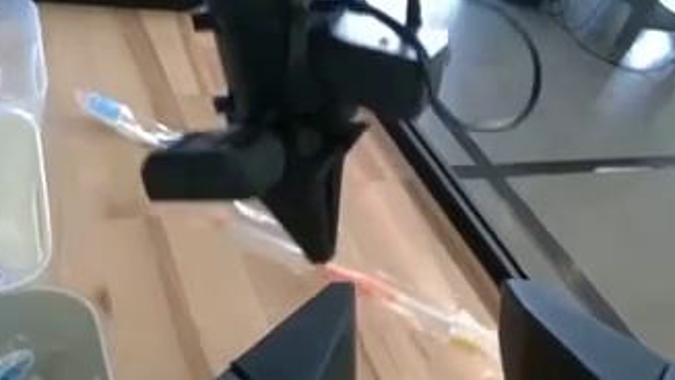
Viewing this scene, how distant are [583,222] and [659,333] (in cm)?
45.2

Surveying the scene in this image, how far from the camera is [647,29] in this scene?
11.292 ft

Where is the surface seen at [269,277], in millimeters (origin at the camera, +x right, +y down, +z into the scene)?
(-45, 59, 457)

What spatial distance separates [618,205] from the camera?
2.288 metres

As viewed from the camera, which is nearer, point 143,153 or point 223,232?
point 223,232

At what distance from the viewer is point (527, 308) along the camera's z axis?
94mm

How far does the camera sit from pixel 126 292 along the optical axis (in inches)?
16.41

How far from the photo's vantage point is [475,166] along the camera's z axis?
2.243 meters

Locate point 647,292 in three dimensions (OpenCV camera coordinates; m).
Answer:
(0.928, 0.306, 1.962)

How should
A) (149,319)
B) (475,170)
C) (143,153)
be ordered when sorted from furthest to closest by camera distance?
(475,170), (143,153), (149,319)

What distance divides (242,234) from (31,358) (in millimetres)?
194

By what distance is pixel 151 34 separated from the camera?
65.8cm

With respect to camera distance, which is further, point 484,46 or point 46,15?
point 484,46

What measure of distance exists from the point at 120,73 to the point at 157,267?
228 mm

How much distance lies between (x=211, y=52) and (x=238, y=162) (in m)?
0.415

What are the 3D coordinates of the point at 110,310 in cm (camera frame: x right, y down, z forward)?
(-13.3, 7.1, 40.5)

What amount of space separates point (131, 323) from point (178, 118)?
8.45 inches

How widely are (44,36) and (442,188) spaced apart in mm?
371

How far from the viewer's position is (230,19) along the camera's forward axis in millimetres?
311

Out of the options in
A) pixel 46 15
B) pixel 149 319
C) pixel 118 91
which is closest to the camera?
pixel 149 319

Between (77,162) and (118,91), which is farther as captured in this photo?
(118,91)

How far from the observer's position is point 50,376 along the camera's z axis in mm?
313

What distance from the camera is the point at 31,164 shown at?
394 millimetres
